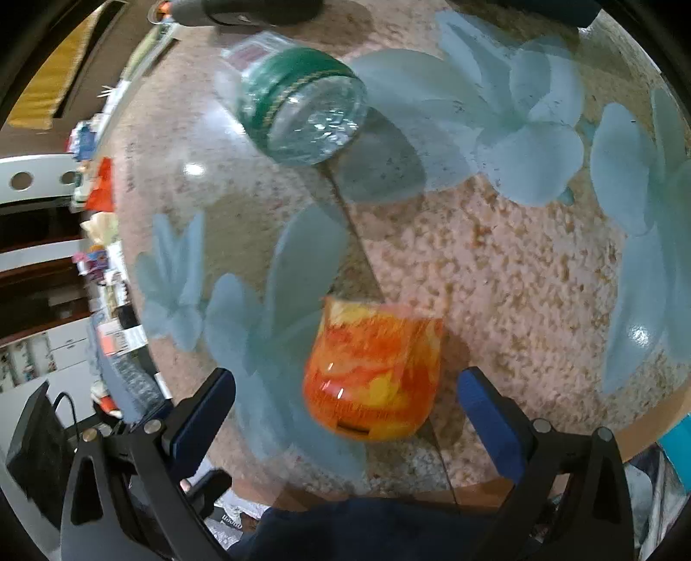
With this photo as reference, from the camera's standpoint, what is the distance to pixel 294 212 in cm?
16.5

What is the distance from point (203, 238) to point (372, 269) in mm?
151

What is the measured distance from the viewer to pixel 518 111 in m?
0.101

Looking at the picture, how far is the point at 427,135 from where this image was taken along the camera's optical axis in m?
0.125

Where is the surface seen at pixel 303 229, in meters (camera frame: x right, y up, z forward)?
(-0.028, 0.041, 0.165)

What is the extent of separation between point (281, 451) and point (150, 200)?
1.013 ft

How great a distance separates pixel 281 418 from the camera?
20.9cm

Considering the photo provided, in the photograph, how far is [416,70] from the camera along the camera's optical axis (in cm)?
11.6

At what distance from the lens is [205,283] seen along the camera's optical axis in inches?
8.28

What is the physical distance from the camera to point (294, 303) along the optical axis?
178 millimetres

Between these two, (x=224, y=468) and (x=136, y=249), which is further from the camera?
(x=224, y=468)

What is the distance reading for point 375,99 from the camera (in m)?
0.130

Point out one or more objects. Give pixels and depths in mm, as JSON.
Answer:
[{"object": "green label", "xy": [292, 70], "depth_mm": 83}, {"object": "orange-and-yellow patterned plastic cup", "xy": [373, 373], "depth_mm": 99}]

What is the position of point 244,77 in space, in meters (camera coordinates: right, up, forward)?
(-0.050, 0.104, 0.089)

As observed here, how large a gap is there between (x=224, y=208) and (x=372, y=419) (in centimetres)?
18.3

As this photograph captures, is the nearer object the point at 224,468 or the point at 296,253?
the point at 296,253

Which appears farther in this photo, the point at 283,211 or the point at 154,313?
the point at 154,313

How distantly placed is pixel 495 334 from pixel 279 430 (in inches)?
7.76
